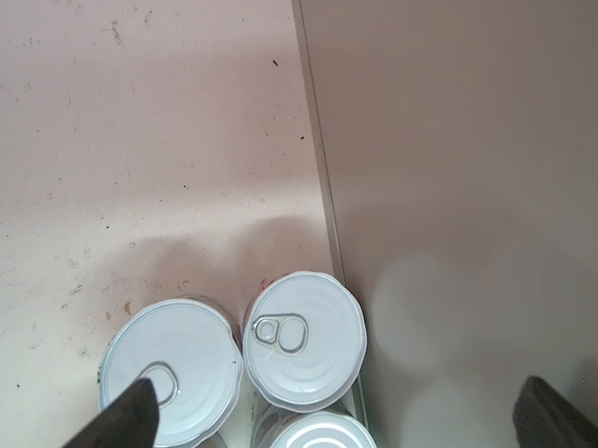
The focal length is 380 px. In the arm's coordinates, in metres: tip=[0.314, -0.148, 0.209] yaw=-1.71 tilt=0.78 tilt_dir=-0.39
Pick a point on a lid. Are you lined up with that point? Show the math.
Lid: at (306, 326)
Going straight down, the gripper lands at: (274, 350)
Offset right in the image ≈ 0.018 m
Offset up in the image ≈ 0.013 m
Image right, in the arm's axes = (cos(yaw), sin(yaw)) = (cos(-1.71), sin(-1.71)) = (-0.139, -0.990)
Image up, in the arm's axes = (-sin(yaw), cos(yaw)) = (0.990, -0.139)
Move = offset right · image right + offset up · image up = 0.018 · (-0.139, -0.990) + 0.013 · (0.990, -0.139) = (0.010, -0.020) m
Goal = tip + move = (0.314, -0.148) + (0.010, -0.020) = (0.324, -0.168) m
Length of the move = √(0.010² + (-0.020)²) = 0.022 m
Lined up (within 0.02 m)? 0.022 ≥ 0.02, so no
